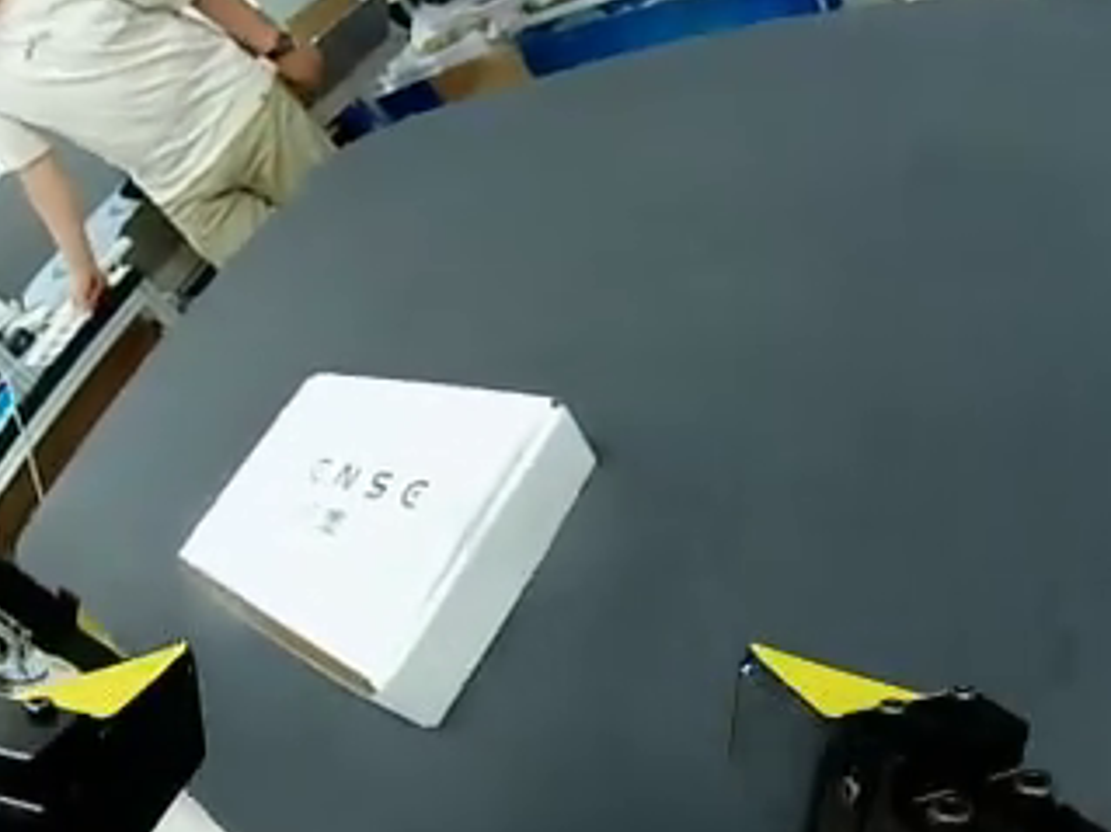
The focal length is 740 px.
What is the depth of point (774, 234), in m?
0.357
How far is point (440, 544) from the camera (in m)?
0.281
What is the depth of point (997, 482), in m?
0.209
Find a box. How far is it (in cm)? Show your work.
Pixel: (395, 530)
Endpoints: (298, 654), (476, 387)
Size in the image = sqrt((476 - 298)**2 + (654 - 387)**2) = 321 px
Real size ~ 14.1 cm
Depth = focal length * real size / size in the image = 740 * 14.1 / 321 = 32.5 cm
